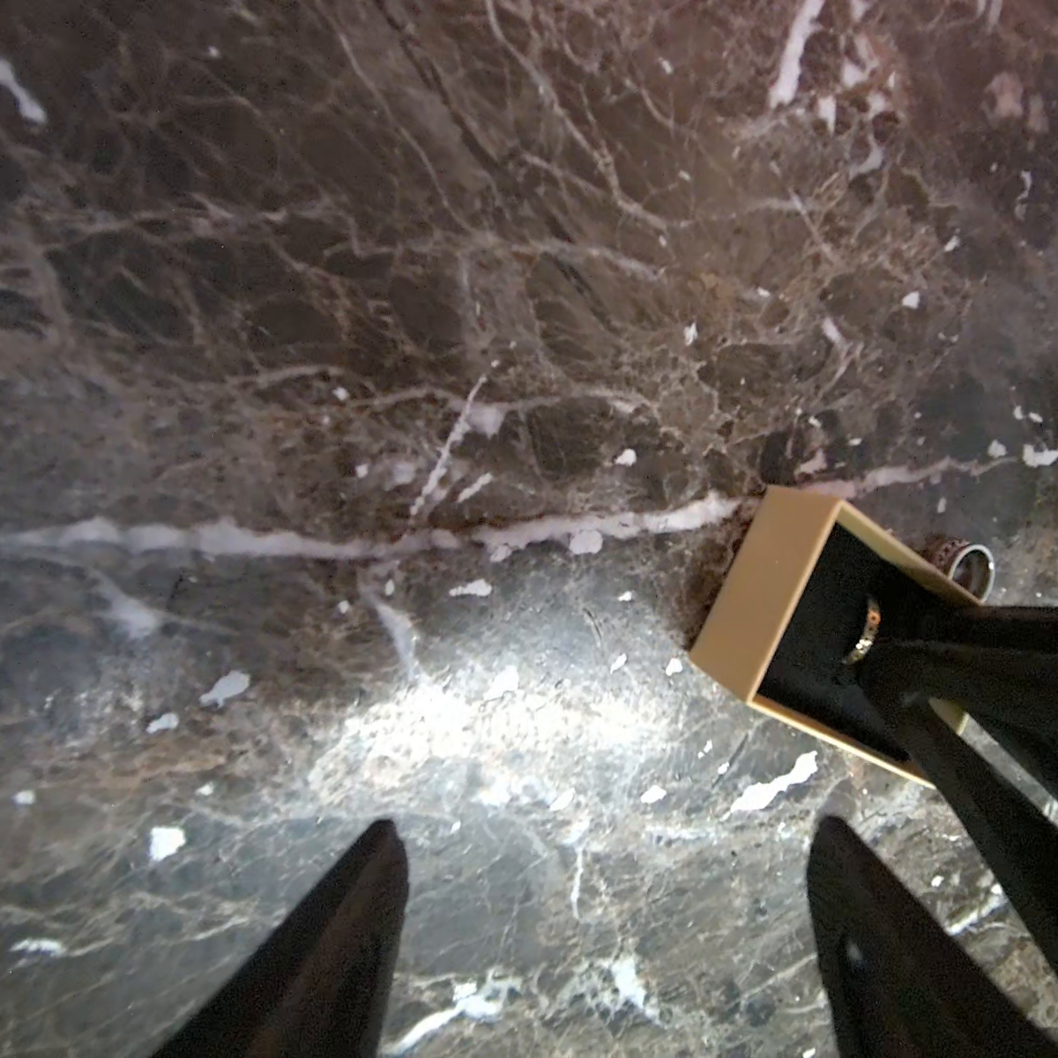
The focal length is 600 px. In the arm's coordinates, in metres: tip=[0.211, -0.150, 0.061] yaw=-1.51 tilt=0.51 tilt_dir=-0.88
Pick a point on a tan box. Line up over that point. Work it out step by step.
Tan box: pixel (795, 519)
Spot straight below the gripper: (513, 707)
Gap right in the picture: about 0.068 m
Gap up in the picture: about 0.039 m
Picture right, in the arm's axes = (cos(yaw), sin(yaw)) = (cos(-1.51), sin(-1.51)) = (0.061, -0.998)
Picture up, in the arm's axes = (-sin(yaw), cos(yaw)) = (0.998, 0.061)
Move = gap right * picture right + gap up * picture up = 0.068 * (0.061, -0.998) + 0.039 * (0.998, 0.061) = (0.043, -0.065) m
Goal = tip + move = (0.211, -0.150) + (0.043, -0.065) = (0.254, -0.215) m
Distance to move = sqrt(0.043^2 + (-0.065)^2) = 0.078 m
Already lined up (within 0.02 m)? 0.078 >= 0.02, so no
